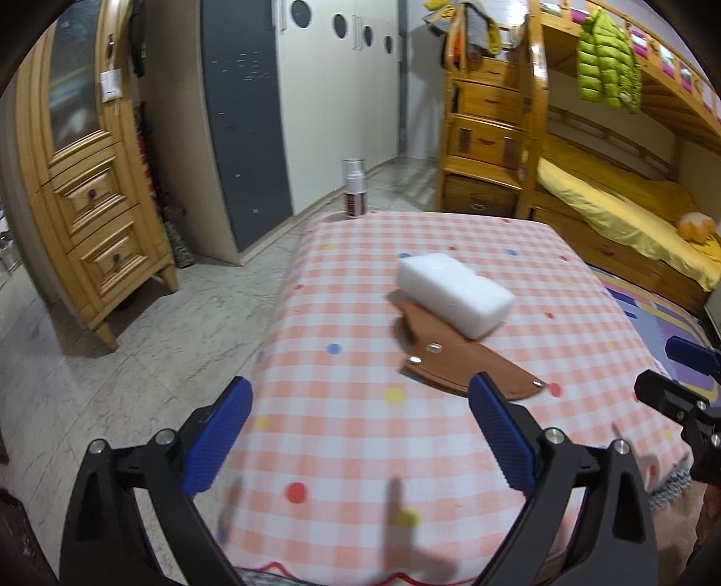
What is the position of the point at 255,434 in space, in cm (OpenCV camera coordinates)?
(-7.6, 9.5, 17.7)

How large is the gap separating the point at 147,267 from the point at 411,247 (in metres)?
0.96

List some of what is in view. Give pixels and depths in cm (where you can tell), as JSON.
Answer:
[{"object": "wooden bunk bed", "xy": [609, 189]}, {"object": "pink checked tablecloth", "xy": [361, 442], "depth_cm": 17.1}, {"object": "white foam block", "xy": [455, 300], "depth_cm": 21.6}, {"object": "wooden cabinet", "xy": [86, 180]}, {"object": "brown leather sheath", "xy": [460, 365], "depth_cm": 20.1}, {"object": "small spray bottle", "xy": [354, 187], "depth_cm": 39.5}]

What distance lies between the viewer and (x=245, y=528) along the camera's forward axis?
120 mm

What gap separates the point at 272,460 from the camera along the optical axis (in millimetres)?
160

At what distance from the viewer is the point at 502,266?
12.60 inches

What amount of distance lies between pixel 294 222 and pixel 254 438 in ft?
4.19

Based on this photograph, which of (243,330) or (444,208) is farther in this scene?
(444,208)

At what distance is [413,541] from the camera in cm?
11.7

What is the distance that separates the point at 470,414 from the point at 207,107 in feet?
3.42

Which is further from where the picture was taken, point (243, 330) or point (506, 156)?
point (506, 156)

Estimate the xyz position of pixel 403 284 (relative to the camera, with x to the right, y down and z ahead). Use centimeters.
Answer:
(4.1, -2.0, 26.2)

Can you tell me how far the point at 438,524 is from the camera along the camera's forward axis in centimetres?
12.3

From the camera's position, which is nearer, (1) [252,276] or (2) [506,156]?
(1) [252,276]

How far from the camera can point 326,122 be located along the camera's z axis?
48.84 inches

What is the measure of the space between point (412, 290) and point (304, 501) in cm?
19.5

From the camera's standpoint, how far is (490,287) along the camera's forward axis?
229 millimetres

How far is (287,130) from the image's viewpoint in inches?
40.48
